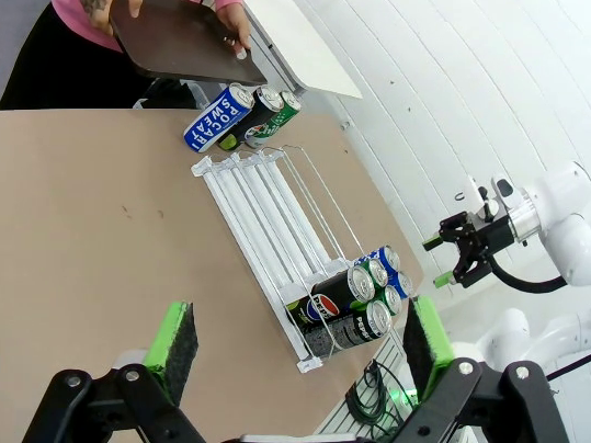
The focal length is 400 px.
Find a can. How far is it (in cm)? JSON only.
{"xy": [234, 103], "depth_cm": 61.8}
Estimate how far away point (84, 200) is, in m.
0.48
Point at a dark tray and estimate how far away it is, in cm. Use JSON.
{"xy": [174, 42], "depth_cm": 77.4}
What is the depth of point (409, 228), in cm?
200.7
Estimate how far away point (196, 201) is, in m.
0.62
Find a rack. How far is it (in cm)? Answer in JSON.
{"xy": [260, 190], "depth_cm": 73.3}
